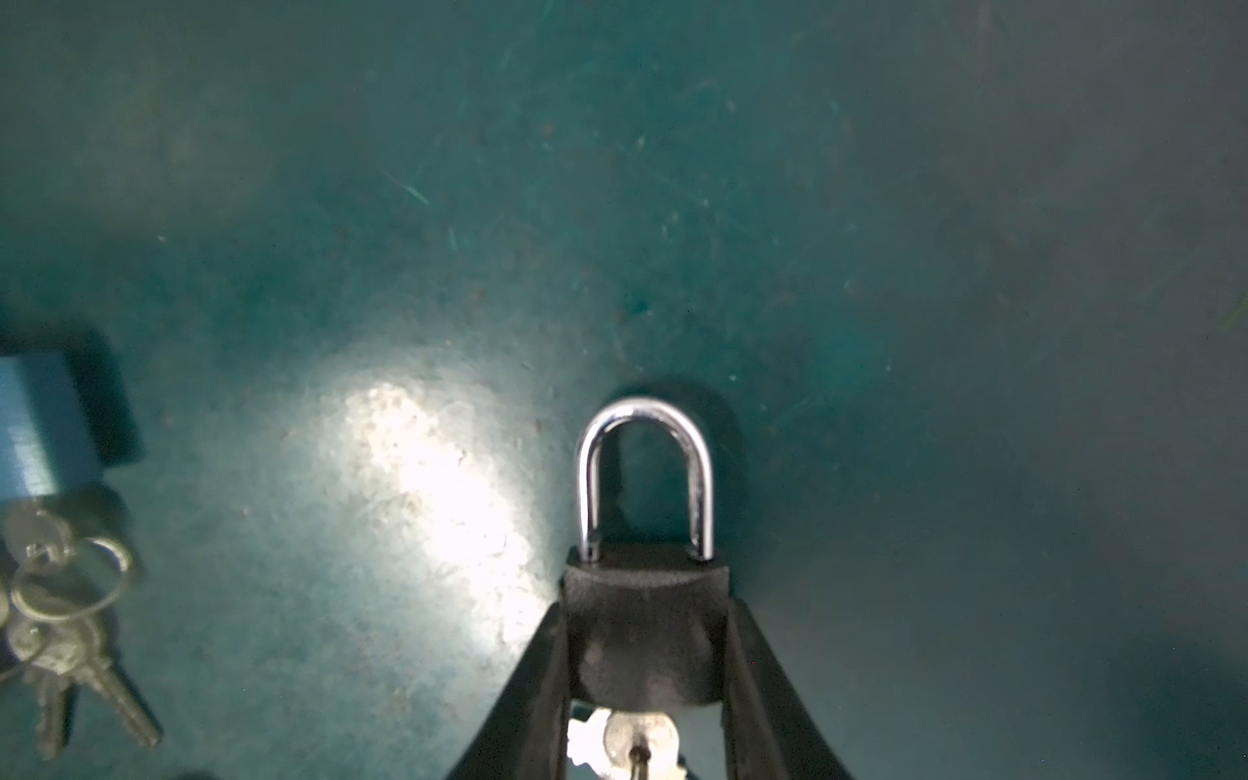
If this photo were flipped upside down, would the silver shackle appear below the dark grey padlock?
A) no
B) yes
B
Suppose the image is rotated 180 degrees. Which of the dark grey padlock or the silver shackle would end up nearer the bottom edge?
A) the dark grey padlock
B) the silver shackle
B
